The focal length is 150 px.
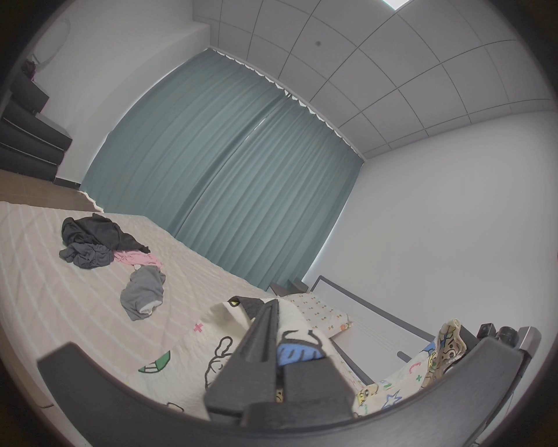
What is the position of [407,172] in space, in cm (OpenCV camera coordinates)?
(147.6, -58.0, 133.7)

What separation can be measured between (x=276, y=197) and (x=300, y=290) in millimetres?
1152

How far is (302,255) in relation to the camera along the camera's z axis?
78.66 inches

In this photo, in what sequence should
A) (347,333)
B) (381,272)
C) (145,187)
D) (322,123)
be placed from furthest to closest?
(322,123), (145,187), (381,272), (347,333)

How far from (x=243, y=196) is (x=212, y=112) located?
3.893ft

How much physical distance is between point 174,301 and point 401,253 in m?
1.528

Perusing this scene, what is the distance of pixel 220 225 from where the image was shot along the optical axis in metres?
1.666

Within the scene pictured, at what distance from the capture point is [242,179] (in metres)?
1.719

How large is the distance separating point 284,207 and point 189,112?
5.756ft

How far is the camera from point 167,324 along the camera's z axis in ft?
1.305

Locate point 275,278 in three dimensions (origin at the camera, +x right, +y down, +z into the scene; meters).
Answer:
(-0.037, 0.712, 1.902)

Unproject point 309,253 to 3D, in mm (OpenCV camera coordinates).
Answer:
(428, 412, 2022)

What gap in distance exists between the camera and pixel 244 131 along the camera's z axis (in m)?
1.683

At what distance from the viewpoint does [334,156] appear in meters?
2.106

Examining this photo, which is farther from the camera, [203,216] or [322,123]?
[322,123]

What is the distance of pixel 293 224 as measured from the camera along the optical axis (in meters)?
1.939

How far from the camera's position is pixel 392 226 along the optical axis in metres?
1.210

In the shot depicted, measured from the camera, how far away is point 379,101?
1.262 metres

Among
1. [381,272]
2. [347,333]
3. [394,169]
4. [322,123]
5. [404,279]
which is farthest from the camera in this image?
[322,123]

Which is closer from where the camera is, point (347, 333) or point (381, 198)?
point (347, 333)

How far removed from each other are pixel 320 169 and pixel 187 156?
1756mm

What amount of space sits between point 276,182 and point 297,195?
0.314 metres

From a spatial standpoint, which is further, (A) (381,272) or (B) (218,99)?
(B) (218,99)
